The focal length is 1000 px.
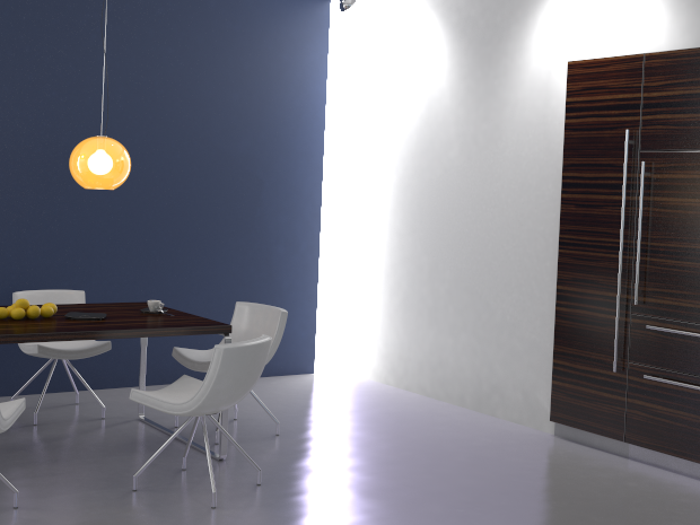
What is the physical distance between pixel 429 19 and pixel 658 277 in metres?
2.89

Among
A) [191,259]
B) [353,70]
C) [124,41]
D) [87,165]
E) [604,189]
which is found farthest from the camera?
[353,70]

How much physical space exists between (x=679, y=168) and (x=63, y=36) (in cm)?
427

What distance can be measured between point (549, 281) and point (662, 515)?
202 cm

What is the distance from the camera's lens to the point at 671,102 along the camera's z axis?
6.11 meters

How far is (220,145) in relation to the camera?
792 centimetres

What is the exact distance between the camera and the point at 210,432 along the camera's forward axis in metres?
6.39

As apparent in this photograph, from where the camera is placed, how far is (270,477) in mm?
5516

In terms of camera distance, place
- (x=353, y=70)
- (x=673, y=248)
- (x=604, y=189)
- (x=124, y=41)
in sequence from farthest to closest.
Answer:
(x=353, y=70), (x=124, y=41), (x=604, y=189), (x=673, y=248)

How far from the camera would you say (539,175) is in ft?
23.0

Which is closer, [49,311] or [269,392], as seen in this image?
[49,311]

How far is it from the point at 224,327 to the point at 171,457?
819 millimetres

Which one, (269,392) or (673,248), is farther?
(269,392)

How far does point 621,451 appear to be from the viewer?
21.3 feet

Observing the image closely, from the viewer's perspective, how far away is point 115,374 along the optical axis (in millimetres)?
7555

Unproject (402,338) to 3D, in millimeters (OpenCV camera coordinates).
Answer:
(417, 608, 8201)

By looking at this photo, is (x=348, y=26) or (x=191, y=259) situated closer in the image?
(x=191, y=259)

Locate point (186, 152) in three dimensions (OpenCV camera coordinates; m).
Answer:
(-1.28, -0.86, 7.75)

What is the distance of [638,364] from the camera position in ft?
20.8

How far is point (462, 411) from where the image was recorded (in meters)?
7.51

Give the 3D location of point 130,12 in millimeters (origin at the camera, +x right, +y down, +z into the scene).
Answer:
(-1652, -1880, 7359)

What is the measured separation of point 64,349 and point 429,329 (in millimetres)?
2917

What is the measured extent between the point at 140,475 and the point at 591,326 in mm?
3027
